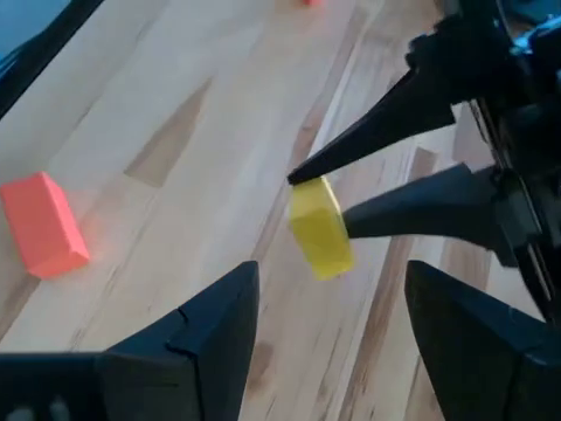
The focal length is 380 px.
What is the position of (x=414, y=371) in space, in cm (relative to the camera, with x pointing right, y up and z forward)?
(9.8, -11.8, 27.2)

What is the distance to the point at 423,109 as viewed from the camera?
0.148 metres

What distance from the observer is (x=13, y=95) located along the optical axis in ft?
1.003

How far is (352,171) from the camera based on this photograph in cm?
32.2

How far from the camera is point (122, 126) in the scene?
30.8cm

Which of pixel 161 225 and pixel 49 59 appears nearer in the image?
pixel 161 225

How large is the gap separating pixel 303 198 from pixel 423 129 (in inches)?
2.23

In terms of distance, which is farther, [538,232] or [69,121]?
[69,121]

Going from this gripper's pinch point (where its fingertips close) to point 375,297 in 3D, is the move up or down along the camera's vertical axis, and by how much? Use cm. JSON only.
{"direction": "down", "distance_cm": 4.8}

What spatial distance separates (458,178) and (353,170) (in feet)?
0.550

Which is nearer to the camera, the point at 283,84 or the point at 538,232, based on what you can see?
the point at 538,232

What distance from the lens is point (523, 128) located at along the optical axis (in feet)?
0.411

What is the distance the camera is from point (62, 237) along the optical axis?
24.4 cm

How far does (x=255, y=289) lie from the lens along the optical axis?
96 mm

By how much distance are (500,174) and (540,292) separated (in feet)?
0.191

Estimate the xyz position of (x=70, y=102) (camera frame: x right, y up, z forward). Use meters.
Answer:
(-0.167, 0.087, 0.310)

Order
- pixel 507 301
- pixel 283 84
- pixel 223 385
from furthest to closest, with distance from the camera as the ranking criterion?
1. pixel 283 84
2. pixel 507 301
3. pixel 223 385

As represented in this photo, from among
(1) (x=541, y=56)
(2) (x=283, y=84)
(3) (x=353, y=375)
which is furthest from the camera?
(2) (x=283, y=84)

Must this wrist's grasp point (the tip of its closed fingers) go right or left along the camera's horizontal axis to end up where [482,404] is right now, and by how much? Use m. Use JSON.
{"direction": "right", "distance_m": 0.021}

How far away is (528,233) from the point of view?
149 millimetres

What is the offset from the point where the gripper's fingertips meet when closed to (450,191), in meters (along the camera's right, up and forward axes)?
(0.055, 0.027, 0.048)

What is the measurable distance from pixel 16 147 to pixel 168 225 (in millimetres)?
128

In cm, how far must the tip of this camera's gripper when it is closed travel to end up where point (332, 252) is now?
4.4

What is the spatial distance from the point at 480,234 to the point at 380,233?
0.042 m

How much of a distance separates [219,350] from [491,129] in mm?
132

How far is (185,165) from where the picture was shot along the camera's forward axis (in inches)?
11.96

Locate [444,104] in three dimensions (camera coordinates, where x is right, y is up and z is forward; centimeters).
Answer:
(6.4, 4.1, 14.4)
